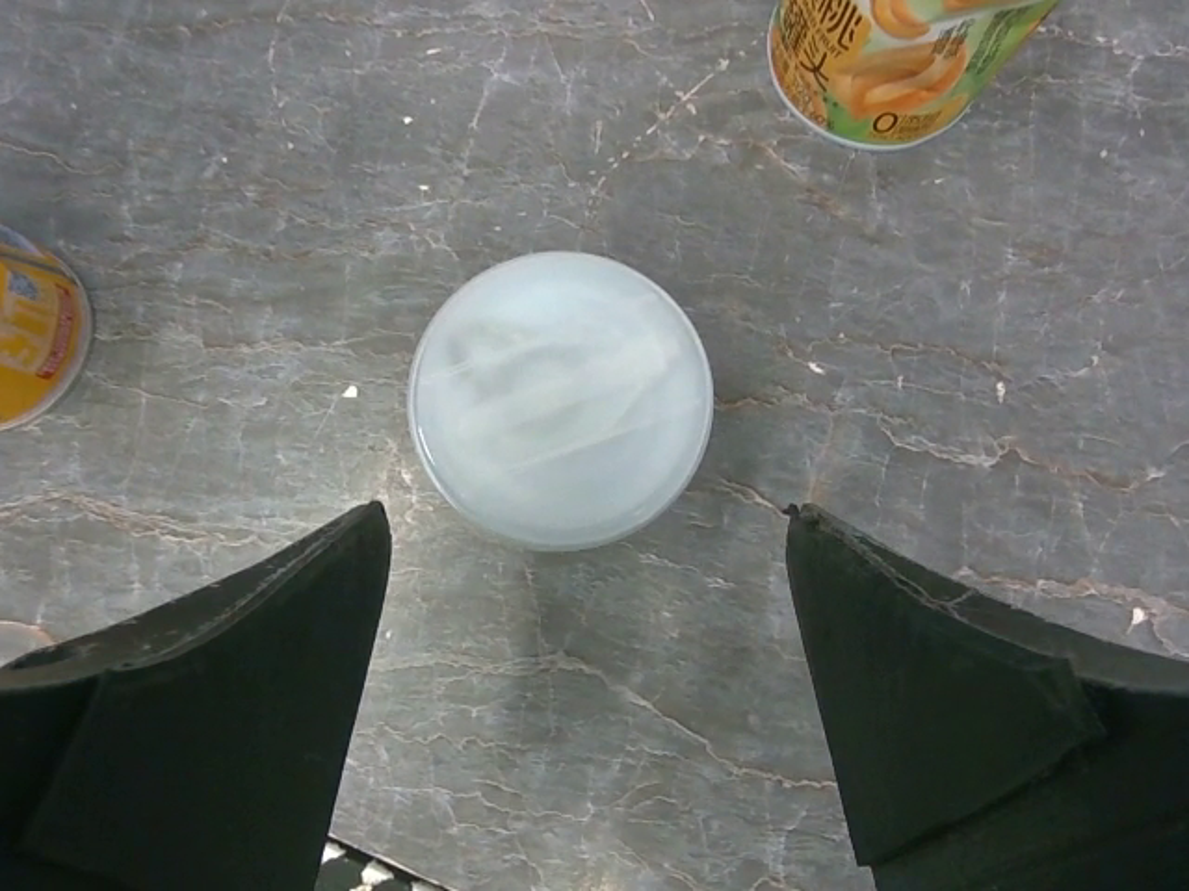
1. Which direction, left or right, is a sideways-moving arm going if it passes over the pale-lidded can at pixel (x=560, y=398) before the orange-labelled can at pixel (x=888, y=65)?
Right
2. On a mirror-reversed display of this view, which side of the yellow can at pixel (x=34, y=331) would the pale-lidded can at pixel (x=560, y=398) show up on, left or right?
Left
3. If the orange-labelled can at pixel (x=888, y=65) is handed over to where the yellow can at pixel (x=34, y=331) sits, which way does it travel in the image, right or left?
Left
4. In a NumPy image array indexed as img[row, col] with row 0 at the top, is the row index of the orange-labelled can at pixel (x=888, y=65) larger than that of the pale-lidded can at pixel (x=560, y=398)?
No
